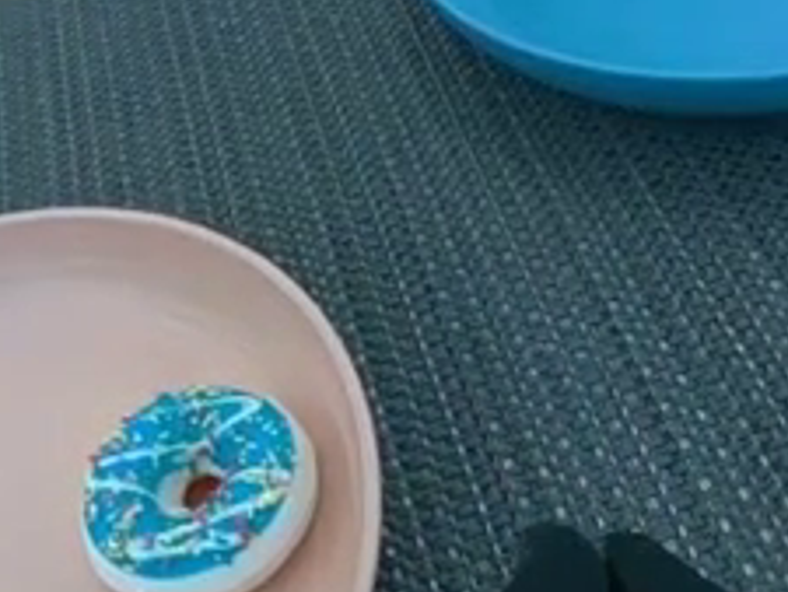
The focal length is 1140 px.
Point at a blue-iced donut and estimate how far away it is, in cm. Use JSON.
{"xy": [201, 474], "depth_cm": 23.1}
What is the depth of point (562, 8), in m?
0.330
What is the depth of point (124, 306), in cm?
27.4
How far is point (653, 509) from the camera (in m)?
0.233
